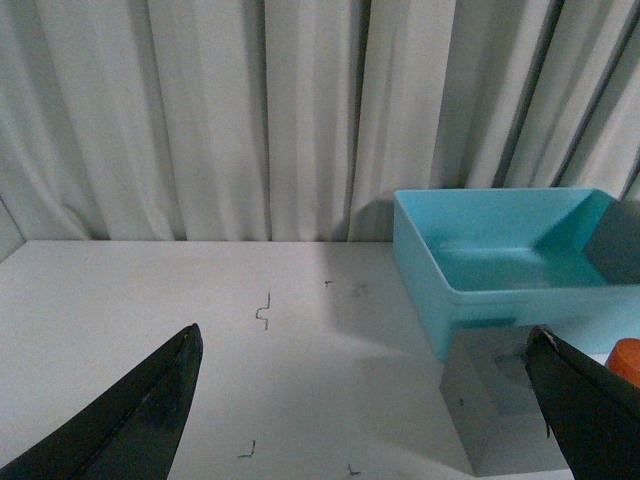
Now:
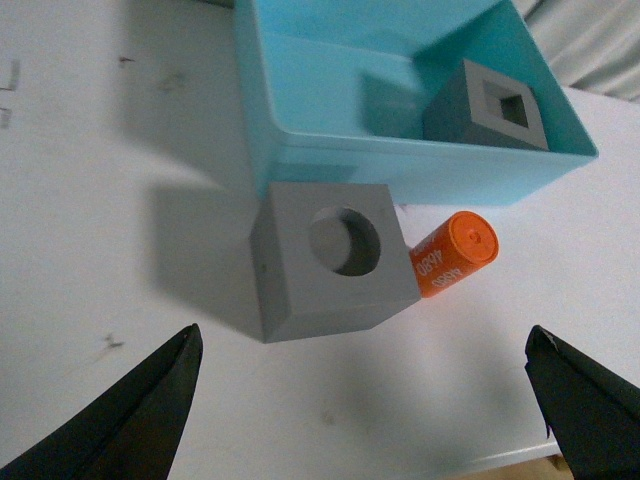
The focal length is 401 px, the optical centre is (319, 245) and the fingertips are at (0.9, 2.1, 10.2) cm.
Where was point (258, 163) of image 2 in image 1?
[434, 331]
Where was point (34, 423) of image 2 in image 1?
out of view
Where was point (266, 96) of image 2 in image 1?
[438, 276]
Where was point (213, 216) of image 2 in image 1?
[408, 375]
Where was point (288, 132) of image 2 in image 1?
[461, 293]
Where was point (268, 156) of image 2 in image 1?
[445, 319]
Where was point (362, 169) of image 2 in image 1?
[520, 319]
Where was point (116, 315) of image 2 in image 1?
[350, 450]
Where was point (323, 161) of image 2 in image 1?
[489, 316]
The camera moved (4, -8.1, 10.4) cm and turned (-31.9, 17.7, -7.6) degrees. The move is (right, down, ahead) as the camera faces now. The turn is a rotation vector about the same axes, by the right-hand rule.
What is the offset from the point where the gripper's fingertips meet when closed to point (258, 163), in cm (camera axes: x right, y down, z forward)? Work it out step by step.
Match in image 1: (434, 331)
Lens distortion: small
Corrected for the turn = (434, 331) rotated by (31.9, -17.7, 7.6) degrees = (309, 107)
Shift in y = 107 - 163 = -56 px
Pixels from centre = 107 - 245 = -138 px
Depth = (focal length * move down - pixels from centre * move ahead) / shift = (401 * (-8.1) - (-138) * 10.4) / (-56) = (-3248.1 - (-1435.2)) / (-56) = -1812.9 / (-56) = 32.4 cm
Right of the camera = (x - centre x) * depth / focal length = (258 - 319) * 32.4 / 401 = -4.9 cm
Down from the camera = (y - centre y) * depth / focal length = (163 - 245) * 32.4 / 401 = -6.6 cm
Offset = (right, down, depth) - fingertips = (-4.9, -6.6, 32.4) - (0.9, 2.1, 10.2) = (-5.8, -8.7, 22.2) cm
Would closing now pinch that exact spot? no
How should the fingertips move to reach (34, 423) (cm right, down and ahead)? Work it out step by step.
Match in image 1: out of view, so can't triangulate
Depth ~ 22.7 cm
Right of the camera ~ -16.4 cm
Down from the camera ~ 10.2 cm
Offset = (right, down, depth) - fingertips = (-16.4, 10.2, 22.7) - (0.9, 2.1, 10.2) = (-17.3, 8.1, 12.5) cm
Would closing now pinch that exact spot? no
